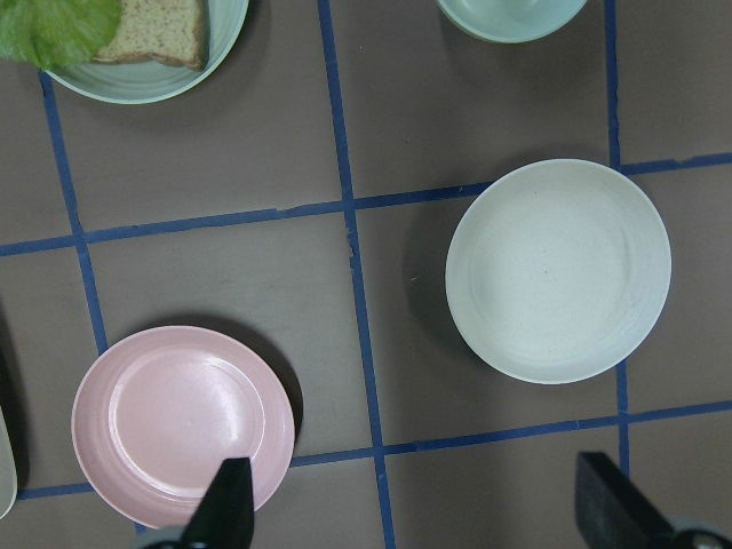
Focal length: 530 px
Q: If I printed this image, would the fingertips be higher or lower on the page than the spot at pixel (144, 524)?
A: higher
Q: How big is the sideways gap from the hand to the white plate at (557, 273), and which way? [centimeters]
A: right 15.9
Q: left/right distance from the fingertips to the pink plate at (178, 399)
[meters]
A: left 0.195
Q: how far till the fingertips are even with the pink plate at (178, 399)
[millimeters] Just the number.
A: 331
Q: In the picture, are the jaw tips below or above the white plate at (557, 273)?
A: below
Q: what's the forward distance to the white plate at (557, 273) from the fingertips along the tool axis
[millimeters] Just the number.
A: 335
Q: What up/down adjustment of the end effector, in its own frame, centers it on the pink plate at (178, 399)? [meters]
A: down 0.097
